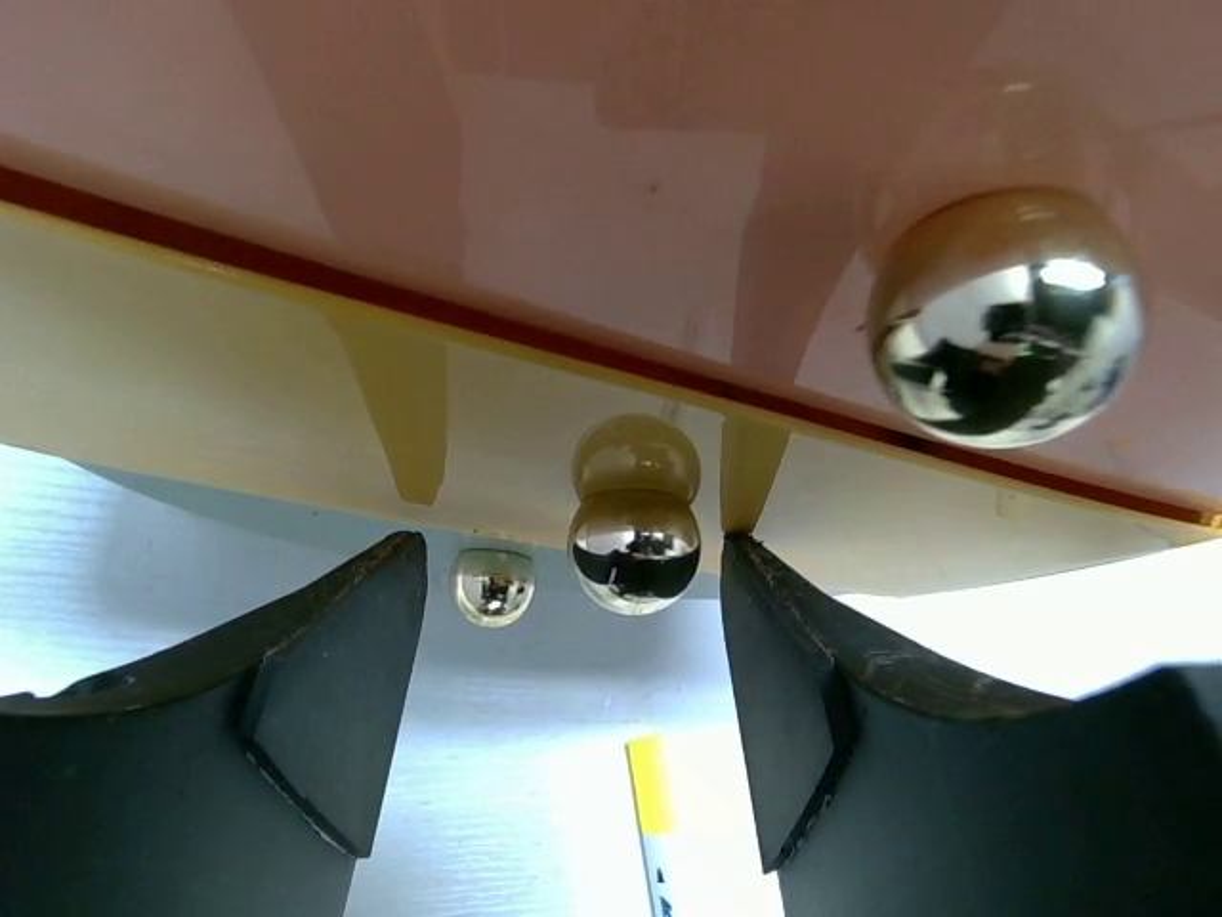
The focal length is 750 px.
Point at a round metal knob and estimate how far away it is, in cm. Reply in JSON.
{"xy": [1007, 323], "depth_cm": 6.2}
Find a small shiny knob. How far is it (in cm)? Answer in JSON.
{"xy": [489, 581], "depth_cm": 19.3}
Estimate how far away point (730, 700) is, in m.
0.283
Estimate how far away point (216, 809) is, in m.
0.070
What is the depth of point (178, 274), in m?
0.078
